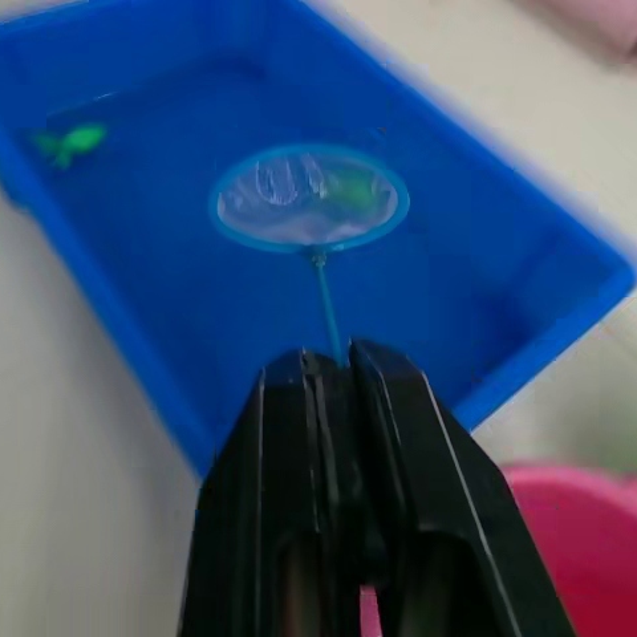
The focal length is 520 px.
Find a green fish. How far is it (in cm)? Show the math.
Location: (81, 140)
Endpoints: (42, 152), (101, 141)
Span in pixels = sqrt((101 - 42)^2 + (152 - 141)^2) = 60 px
True span ≈ 3.2 cm
Depth = focal length * true span / span in pixels = 520 * 3.2 / 60 = 27.7 cm
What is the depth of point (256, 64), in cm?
33.9
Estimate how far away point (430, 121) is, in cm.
24.9
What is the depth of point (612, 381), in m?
0.26
